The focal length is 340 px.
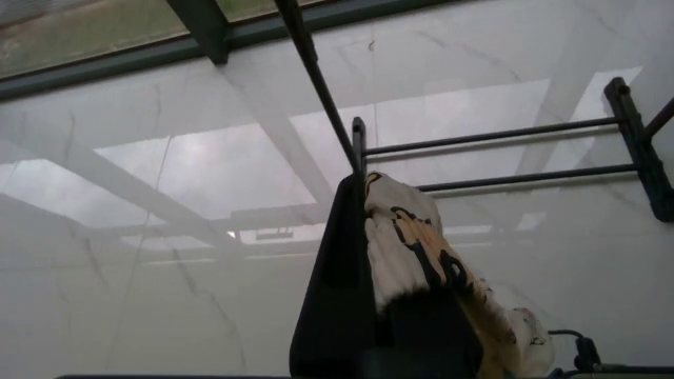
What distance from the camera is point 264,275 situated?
98.6cm

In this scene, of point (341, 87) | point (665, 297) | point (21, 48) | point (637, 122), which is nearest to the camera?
point (665, 297)

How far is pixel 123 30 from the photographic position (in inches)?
59.21

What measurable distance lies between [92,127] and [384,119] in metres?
1.28

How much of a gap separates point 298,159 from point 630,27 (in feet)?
3.63

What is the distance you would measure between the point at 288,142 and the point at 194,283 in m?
0.54

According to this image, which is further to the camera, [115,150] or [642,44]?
[115,150]

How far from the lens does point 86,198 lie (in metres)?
1.31

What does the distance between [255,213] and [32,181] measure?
1083mm

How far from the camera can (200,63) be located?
1.49 meters

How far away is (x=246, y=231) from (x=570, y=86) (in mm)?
1069

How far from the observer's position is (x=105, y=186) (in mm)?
1310

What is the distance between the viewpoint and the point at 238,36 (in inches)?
56.32

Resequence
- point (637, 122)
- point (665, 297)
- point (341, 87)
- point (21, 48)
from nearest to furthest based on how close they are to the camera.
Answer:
1. point (665, 297)
2. point (637, 122)
3. point (341, 87)
4. point (21, 48)

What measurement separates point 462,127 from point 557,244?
414 mm

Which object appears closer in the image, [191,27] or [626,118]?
[626,118]

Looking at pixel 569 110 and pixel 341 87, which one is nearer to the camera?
pixel 569 110

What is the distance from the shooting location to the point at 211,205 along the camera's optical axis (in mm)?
1146

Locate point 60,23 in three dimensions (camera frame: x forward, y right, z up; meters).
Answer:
(1.477, -1.185, 0.729)

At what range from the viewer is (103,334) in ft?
3.31

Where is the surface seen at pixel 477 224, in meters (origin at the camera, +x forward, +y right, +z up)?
(0.900, 0.382, -0.090)

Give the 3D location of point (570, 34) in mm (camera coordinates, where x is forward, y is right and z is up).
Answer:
(1083, 761, 503)

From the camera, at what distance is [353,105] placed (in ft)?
3.87
